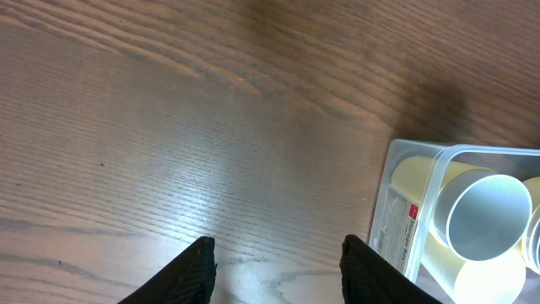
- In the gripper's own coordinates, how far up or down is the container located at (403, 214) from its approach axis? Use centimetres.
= down by 9.2
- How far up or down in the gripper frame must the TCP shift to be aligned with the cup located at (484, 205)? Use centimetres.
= down by 7.5
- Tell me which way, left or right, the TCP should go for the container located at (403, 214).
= right
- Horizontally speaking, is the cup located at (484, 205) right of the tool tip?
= Yes
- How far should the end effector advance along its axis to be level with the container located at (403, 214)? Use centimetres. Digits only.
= 13.4
